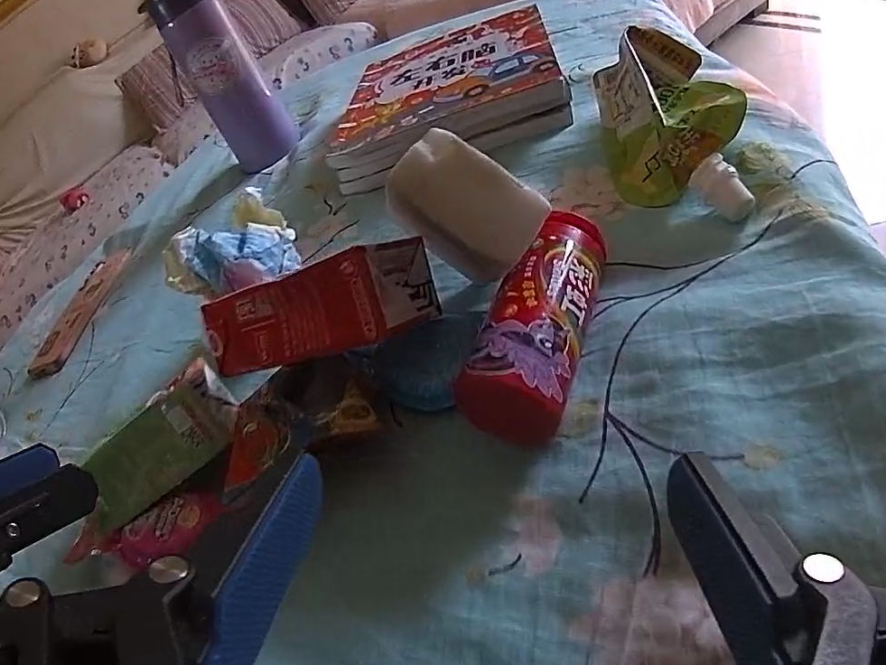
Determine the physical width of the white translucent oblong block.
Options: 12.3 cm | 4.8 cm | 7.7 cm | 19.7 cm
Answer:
4.8 cm
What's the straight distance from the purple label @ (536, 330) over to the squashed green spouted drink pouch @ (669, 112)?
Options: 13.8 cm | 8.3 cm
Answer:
13.8 cm
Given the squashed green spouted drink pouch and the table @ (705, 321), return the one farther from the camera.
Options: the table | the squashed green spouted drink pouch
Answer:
the squashed green spouted drink pouch
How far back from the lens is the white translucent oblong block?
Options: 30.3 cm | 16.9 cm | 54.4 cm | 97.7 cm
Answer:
16.9 cm
